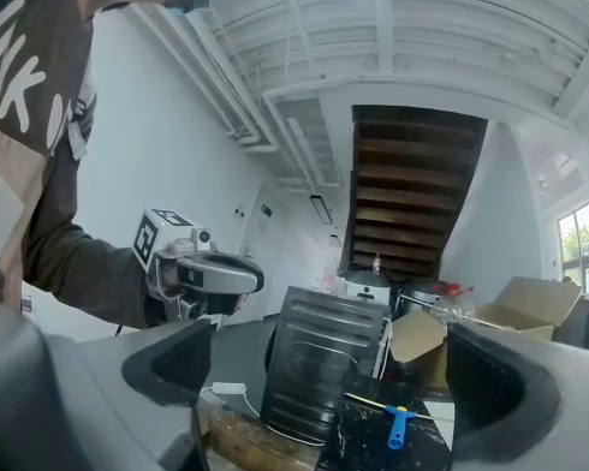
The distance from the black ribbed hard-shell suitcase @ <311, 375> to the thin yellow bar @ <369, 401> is 0.43m.
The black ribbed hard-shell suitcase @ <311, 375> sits 0.75m from the camera.
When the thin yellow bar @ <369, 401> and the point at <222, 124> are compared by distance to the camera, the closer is the thin yellow bar @ <369, 401>.
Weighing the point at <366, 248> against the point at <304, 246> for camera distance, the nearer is the point at <366, 248>.
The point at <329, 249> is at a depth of 5.05m.
